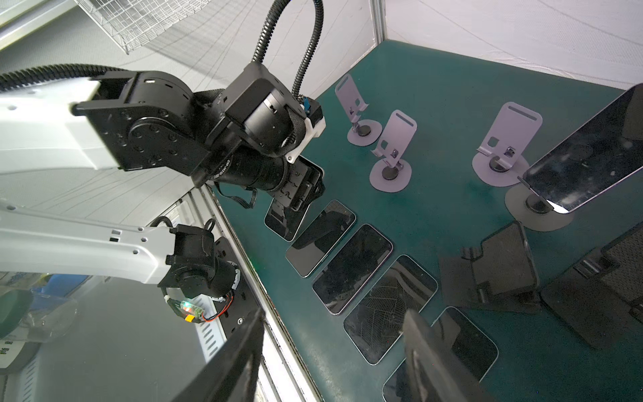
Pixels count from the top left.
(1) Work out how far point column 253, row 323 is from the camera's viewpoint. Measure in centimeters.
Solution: Roughly 8.4 centimeters.
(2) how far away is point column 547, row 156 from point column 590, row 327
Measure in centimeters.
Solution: They're about 20.1 centimeters apart.
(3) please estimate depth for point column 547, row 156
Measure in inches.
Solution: 12.0 inches or so.
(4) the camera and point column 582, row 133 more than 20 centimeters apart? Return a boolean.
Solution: True
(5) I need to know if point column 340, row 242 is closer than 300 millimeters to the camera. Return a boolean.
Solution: False
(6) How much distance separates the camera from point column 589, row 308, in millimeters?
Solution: The depth is 275 millimeters.
